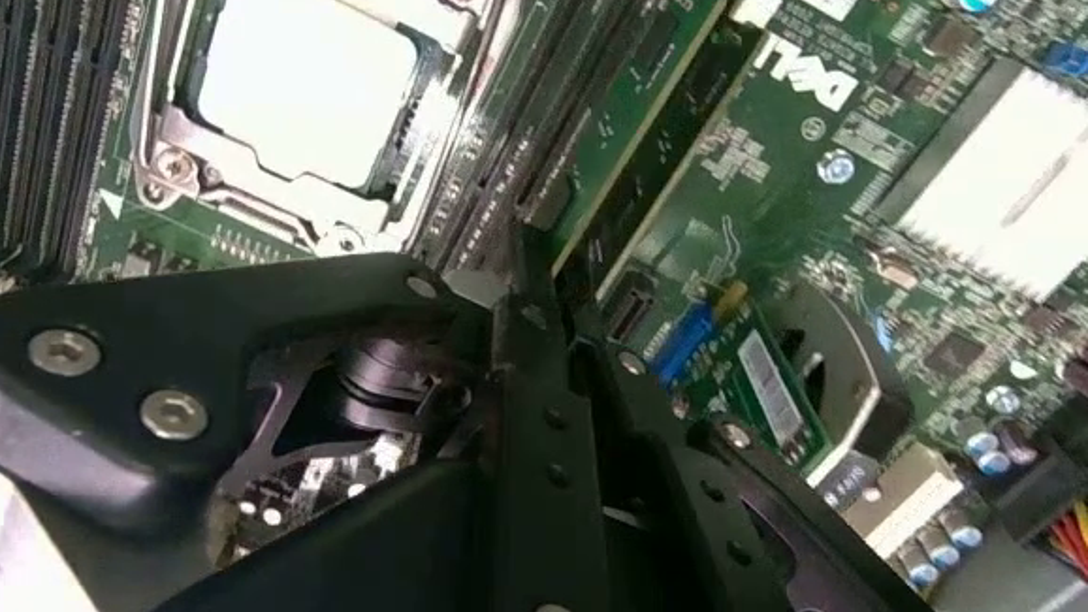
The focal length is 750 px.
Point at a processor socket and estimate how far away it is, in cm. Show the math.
Location: (332, 32)
Opposite edges: (153, 28), (482, 93)
Span in pixels = sqrt((482 - 153)^2 + (93 - 28)^2) = 335 px
Real span ≈ 7.6 cm
Distance = focal length * real span / span in pixels = 750 * 7.6 / 335 = 17.0 cm
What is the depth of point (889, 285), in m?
0.191
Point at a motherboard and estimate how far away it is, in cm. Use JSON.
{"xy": [776, 96], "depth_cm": 17.0}
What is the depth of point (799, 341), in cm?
15.7
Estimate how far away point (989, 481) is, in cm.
21.3
